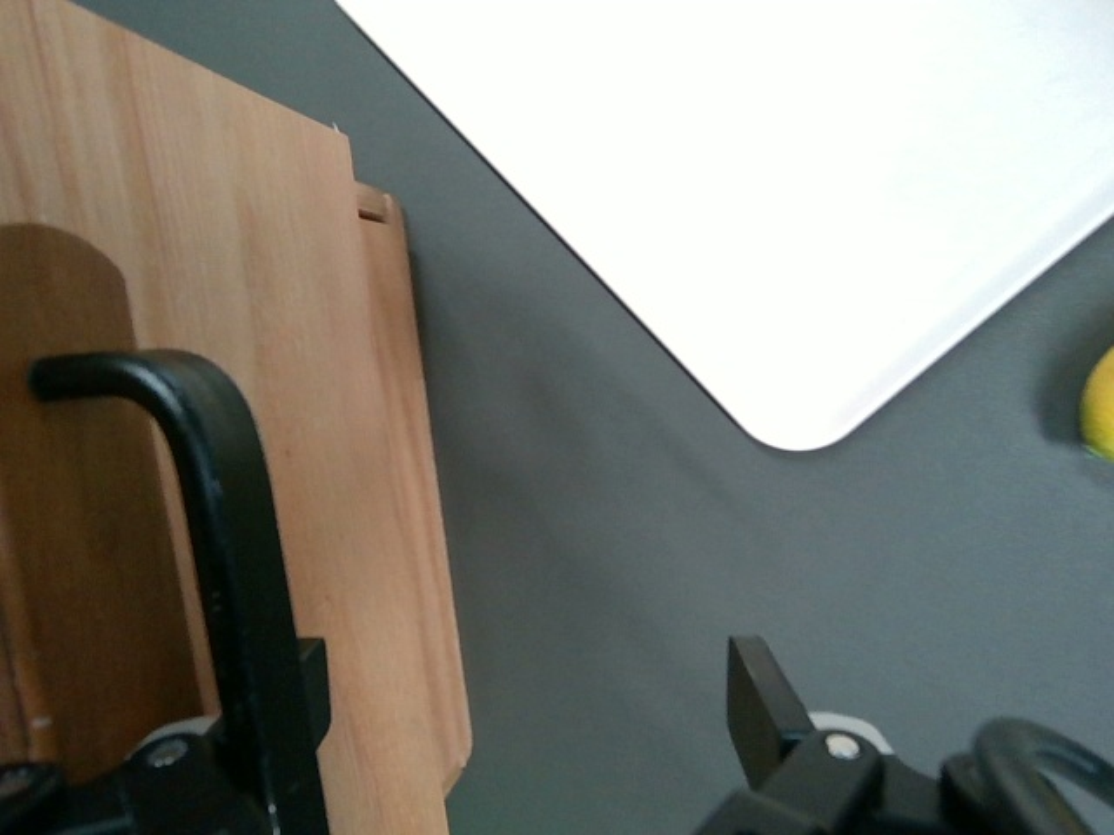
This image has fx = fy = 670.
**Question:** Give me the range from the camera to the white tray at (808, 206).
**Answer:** 0.325 m

